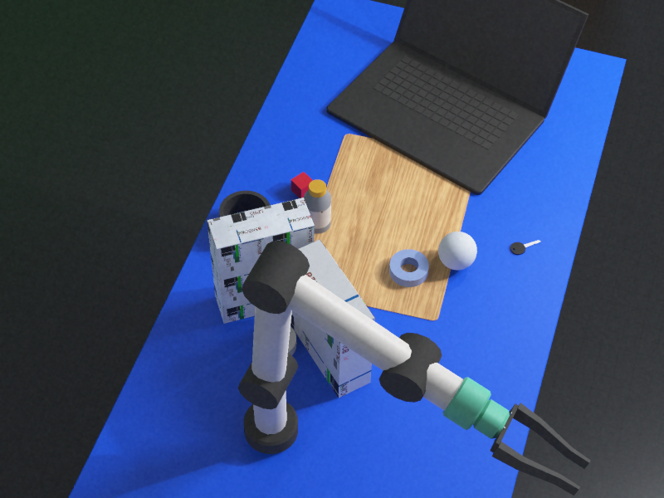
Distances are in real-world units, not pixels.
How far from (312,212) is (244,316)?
8.74 inches

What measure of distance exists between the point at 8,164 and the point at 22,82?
32.0cm

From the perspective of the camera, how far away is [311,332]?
2022mm

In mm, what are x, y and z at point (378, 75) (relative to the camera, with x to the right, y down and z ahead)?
(92, -338, 2458)

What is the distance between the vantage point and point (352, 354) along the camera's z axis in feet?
6.403

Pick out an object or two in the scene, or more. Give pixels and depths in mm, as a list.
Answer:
- key (521, 247): 2221 mm
- ball (457, 251): 2142 mm

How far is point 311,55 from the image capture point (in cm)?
250.8

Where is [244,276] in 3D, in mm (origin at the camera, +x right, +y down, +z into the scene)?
(-141, 45, 2030)

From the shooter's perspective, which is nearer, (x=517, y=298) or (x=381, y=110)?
(x=517, y=298)

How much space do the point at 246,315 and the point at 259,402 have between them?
28.5 cm

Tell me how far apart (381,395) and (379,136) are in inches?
21.76

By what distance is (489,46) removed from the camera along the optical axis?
2412mm

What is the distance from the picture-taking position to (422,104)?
2.413 m

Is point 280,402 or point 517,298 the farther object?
point 517,298

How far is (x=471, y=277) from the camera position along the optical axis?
7.166 ft

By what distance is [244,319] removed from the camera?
212.5cm

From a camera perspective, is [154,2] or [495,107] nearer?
[495,107]

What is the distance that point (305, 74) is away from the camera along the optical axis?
247.5 centimetres
